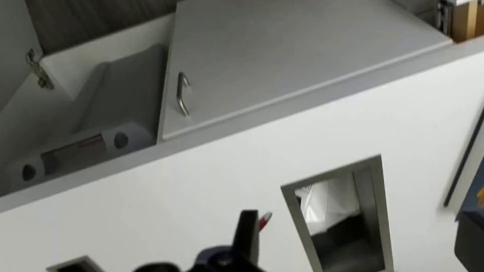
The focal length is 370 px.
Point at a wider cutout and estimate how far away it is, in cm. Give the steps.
Pixel: (384, 216)
Opposite edges: (301, 244), (387, 215)
Apparent size = √((387 - 301)² + (244 - 215)²) = 91 px
Physical size ≈ 16.7 cm
Distance = focal length × physical size / apparent size = 370 × 16.7 / 91 = 67.9 cm
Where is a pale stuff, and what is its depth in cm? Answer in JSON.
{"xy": [330, 201], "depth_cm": 70.5}
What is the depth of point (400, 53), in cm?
53.6
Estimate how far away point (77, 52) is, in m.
1.14
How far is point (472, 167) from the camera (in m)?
0.61
